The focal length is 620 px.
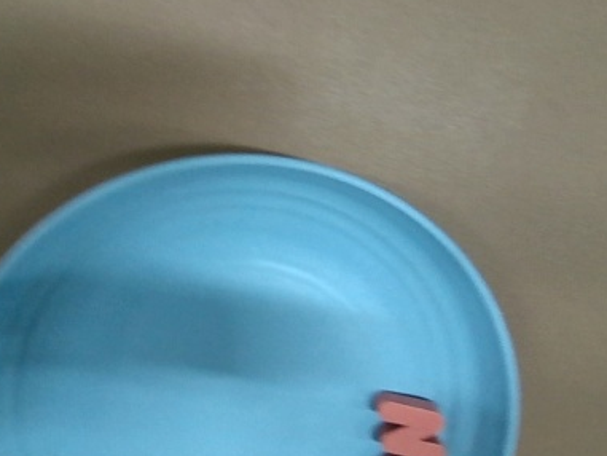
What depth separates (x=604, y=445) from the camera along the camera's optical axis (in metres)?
0.261

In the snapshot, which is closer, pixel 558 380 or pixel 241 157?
pixel 241 157

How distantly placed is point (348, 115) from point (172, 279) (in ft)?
0.276

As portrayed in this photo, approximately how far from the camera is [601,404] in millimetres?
257

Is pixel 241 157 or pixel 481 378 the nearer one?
pixel 241 157

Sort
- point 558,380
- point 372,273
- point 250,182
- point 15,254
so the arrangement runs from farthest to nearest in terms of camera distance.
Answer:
point 558,380
point 372,273
point 250,182
point 15,254

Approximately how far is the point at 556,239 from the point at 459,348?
0.055 meters

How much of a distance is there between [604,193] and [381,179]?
0.280ft

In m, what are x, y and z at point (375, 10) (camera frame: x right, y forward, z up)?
(0.024, 0.211, 0.073)

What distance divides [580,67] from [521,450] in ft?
0.496

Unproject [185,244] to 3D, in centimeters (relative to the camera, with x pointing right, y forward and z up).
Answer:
(-4.1, 21.2, -0.6)

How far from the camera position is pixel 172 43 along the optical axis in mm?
203

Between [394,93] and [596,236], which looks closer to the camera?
[394,93]

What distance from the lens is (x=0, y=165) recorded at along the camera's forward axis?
7.98 inches

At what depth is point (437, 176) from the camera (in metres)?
0.226

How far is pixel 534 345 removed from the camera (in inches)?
9.72

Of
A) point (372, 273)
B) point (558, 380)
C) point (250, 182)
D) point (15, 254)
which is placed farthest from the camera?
point (558, 380)

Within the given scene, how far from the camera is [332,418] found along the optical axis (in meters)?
0.236

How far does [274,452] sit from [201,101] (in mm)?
135

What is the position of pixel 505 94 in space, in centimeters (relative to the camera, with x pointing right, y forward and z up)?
(7.1, 22.4, 4.7)

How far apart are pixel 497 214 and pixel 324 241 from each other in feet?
0.218

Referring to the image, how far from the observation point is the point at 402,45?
0.704 feet

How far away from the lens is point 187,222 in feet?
0.688
